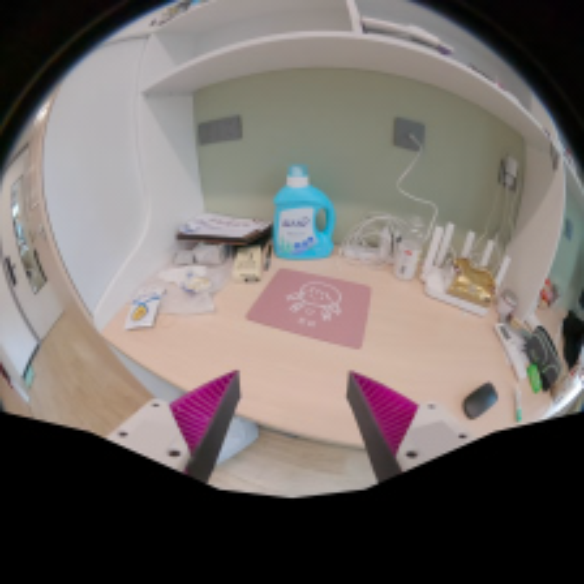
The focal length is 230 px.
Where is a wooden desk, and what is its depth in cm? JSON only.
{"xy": [288, 366], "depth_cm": 41.1}
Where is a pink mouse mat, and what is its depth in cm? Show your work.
Position in the image: (311, 306)
Edge pixels: (260, 295), (367, 318)
Size in the image = sqrt((367 - 260)**2 + (318 - 295)**2) = 109 px
Physical size ~ 26.4 cm
Depth = focal length * physical size / size in the image = 230 * 26.4 / 109 = 55.7 cm
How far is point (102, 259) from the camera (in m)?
0.446
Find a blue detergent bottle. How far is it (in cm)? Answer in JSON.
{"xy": [303, 215], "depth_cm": 59.8}
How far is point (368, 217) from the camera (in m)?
0.665
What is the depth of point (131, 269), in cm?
54.8
